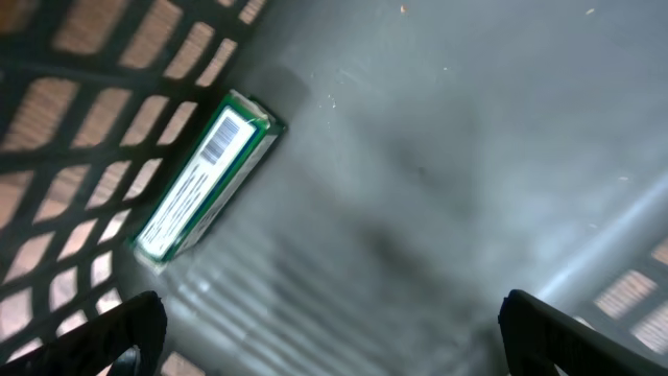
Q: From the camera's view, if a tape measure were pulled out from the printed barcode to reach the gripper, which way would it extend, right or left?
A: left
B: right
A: B: right
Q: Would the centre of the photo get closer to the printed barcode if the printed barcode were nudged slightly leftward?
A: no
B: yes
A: A: no
